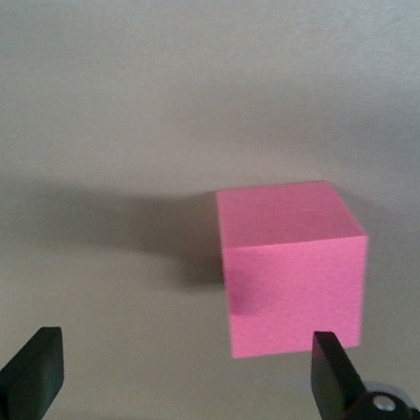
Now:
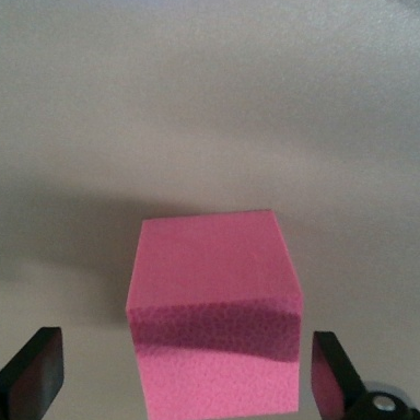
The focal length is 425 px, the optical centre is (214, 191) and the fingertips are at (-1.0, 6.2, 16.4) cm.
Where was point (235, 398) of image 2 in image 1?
[308, 331]
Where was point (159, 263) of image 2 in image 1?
[241, 218]
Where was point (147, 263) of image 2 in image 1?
[231, 219]
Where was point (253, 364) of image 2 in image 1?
[324, 300]
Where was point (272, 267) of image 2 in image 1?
[337, 218]
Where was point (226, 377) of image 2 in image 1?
[301, 312]
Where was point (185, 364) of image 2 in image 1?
[266, 300]
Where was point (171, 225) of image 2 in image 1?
[243, 194]
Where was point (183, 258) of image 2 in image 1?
[260, 215]
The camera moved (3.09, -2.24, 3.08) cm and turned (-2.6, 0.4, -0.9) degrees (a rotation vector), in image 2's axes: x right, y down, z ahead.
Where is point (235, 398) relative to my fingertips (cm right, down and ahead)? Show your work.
Match in image 1: (308, 331)
Lens distortion: small
Without the rotation = (308, 331) rotated by (2.6, -0.4, 0.9) degrees = (302, 311)
Parallax in y = 311 − 398 = -87 px
Pixels from centre = 311 − 191 = 120 px
Depth = (focal length × move down − pixels from centre × move ahead) / parallax = (425 × (-2.24) − 120 × 3.08) / (-87) = (-952 − 369.6) / (-87) = -1321.6 / (-87) = 15.2 cm
Right of the camera = (x − centre x) × depth / focal length = (235 − 214) × 15.2 / 425 = 0.8 cm
Down from the camera = (y − centre y) × depth / focal length = (398 − 191) × 15.2 / 425 = 7.4 cm
Offset = (right, down, depth) − fingertips = (0.8, 7.4, 15.2) − (-1.0, 6.2, 16.4) = (1.8, 1.2, -1.2) cm
Between the fingers? maybe
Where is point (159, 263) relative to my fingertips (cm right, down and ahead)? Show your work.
Match in image 1: (241, 218)
Lens distortion: small
Without the rotation = (241, 218) rotated by (2.6, -0.4, 0.9) degrees = (238, 199)
Parallax in x = 238 − 159 = 79 px
Pixels from centre = 238 − 214 = 24 px
Depth = (focal length × move right − pixels from centre × move ahead) / parallax = (425 × 3.09 − 24 × 3.08) / 79 = (1313.25 − 73.92) / 79 = 1239.33 / 79 = 15.7 cm
Right of the camera = (x − centre x) × depth / focal length = (159 − 214) × 15.7 / 425 = -2.0 cm
Down from the camera = (y − centre y) × depth / focal length = (263 − 191) × 15.7 / 425 = 2.7 cm
Offset = (right, down, depth) − fingertips = (-2.0, 2.7, 15.7) − (-1.0, 6.2, 16.4) = (-1.0, -3.5, -0.7) cm
Between the fingers? no
